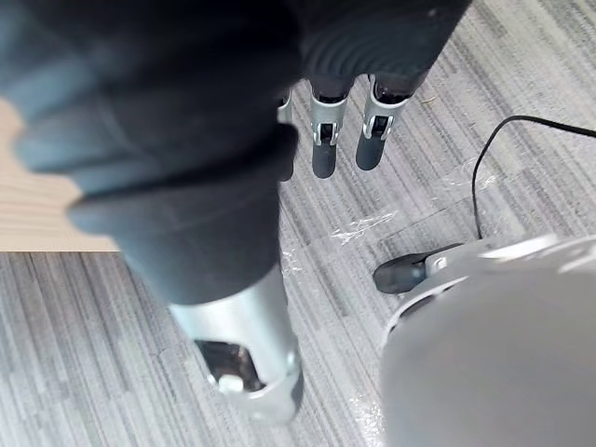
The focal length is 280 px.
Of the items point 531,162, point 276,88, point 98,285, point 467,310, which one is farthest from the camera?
point 98,285

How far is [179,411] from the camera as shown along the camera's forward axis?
2.318 ft

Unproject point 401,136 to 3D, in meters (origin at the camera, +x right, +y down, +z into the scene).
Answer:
(0.234, -0.203, 0.589)

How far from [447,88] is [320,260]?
436mm

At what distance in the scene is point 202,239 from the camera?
48 millimetres

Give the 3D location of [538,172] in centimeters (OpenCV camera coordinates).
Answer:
(45.9, -11.2, 51.6)

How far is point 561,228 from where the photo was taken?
19.58 inches

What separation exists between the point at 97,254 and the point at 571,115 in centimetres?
115.1

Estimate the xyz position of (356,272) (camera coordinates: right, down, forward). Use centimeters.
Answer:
(14.0, 8.1, 59.4)

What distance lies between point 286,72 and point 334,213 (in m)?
0.580

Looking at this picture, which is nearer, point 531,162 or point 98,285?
point 531,162

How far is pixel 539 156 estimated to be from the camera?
51.8 centimetres

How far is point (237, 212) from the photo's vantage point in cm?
4.8

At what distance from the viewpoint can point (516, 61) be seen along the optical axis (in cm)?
53.7

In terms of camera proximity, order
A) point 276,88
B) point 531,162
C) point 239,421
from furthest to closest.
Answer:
1. point 239,421
2. point 531,162
3. point 276,88

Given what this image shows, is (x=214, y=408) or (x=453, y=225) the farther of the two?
(x=214, y=408)

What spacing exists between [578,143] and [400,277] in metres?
0.405

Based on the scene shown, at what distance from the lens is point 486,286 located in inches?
7.61

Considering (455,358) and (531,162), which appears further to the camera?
(531,162)

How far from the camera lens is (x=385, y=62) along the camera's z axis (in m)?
0.063

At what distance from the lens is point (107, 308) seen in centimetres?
79.7

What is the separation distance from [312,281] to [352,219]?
162 mm

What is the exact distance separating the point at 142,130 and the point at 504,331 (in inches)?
7.52
